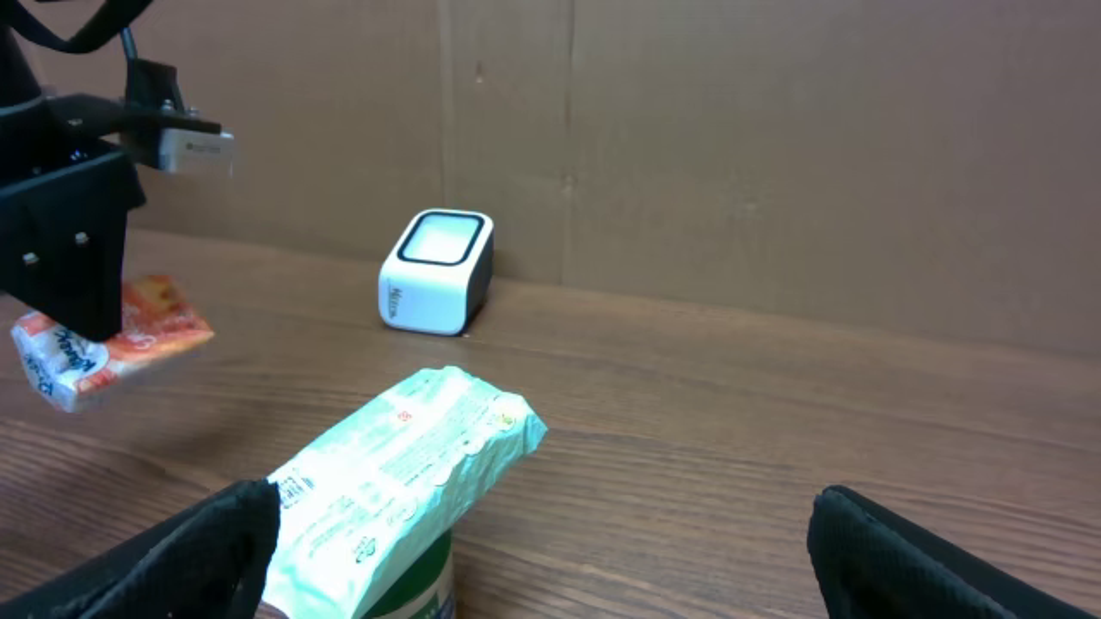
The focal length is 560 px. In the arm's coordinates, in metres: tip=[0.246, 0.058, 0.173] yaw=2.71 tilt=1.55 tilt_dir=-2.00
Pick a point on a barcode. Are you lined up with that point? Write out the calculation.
Barcode: pixel (296, 484)
Spot straight below the gripper: below the picture
Offset right in the picture ~ -0.087 m
Offset up in the picture ~ 0.080 m
Picture right, in the arm's axes = (cos(yaw), sin(yaw)) = (cos(2.71), sin(2.71)) = (-0.908, 0.418)
Picture up, in the arm's axes = (-sin(yaw), cos(yaw)) = (-0.418, -0.908)
Move = offset right * picture right + offset up * picture up = -0.087 * (-0.908, 0.418) + 0.080 * (-0.418, -0.908) = (0.046, -0.109) m
New position = tip + move = (0.246, 0.058) + (0.046, -0.109) = (0.292, -0.051) m
Length of the move = sqrt(0.046**2 + (-0.109)**2) = 0.118 m
Lined up (within 0.02 m)? 0.118 >= 0.02, so no
